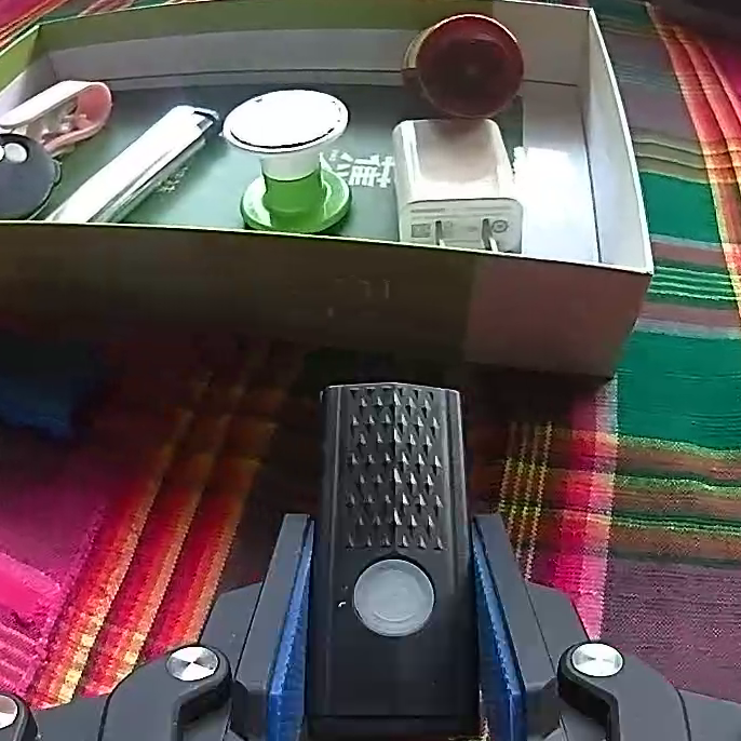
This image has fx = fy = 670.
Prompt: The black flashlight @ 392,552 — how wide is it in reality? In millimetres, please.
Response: Measured across, the black flashlight @ 392,552 comes to 26 mm.

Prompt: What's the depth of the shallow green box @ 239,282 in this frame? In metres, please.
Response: Relative to the camera, the shallow green box @ 239,282 sits at a depth of 0.147 m.

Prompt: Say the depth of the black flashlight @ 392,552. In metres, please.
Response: The range from the camera to the black flashlight @ 392,552 is 0.105 m.

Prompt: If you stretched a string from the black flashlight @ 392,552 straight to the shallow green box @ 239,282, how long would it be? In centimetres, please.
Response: Measured point to point, the black flashlight @ 392,552 and the shallow green box @ 239,282 are 7.3 cm apart.

